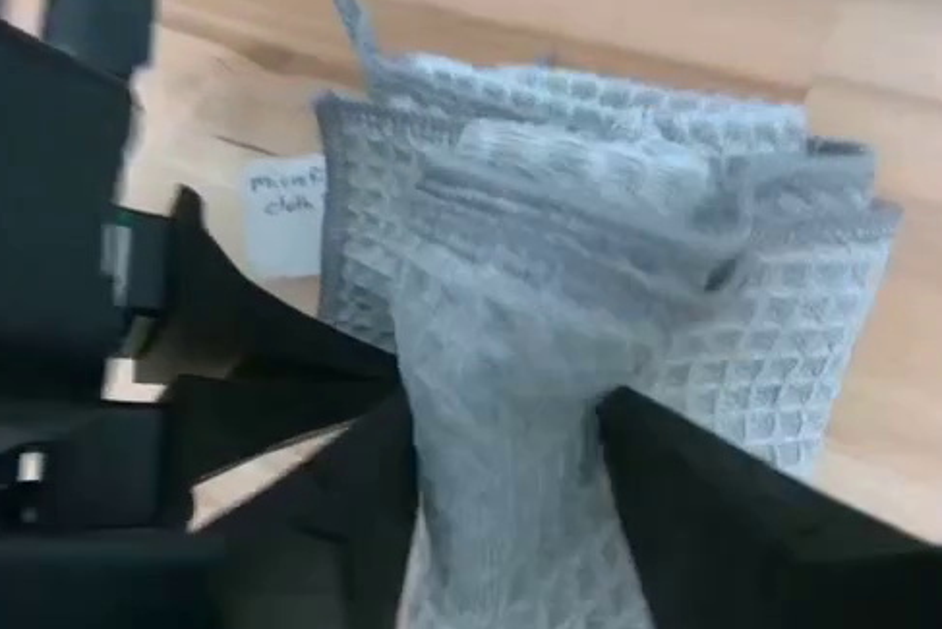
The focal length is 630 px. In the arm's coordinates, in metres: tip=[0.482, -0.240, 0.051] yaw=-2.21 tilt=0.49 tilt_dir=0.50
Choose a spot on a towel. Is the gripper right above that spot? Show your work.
Towel: pixel (530, 339)
Going straight down, the gripper lands at: (532, 408)
Offset right in the picture ≈ 0.002 m
Offset up in the picture ≈ 0.014 m
Picture right, in the arm's axes = (cos(yaw), sin(yaw)) = (cos(-2.21), sin(-2.21)) = (-0.597, -0.803)
Picture up, in the arm's axes = (-sin(yaw), cos(yaw)) = (0.803, -0.597)
Move = offset right * picture right + offset up * picture up = 0.002 * (-0.597, -0.803) + 0.014 * (0.803, -0.597) = (0.010, -0.010) m
New position = tip + move = (0.482, -0.240) + (0.010, -0.010) = (0.492, -0.250) m
Length of the move = sqrt(0.010^2 + (-0.010)^2) = 0.014 m
Lined up (within 0.02 m)? 0.014 < 0.02, so yes
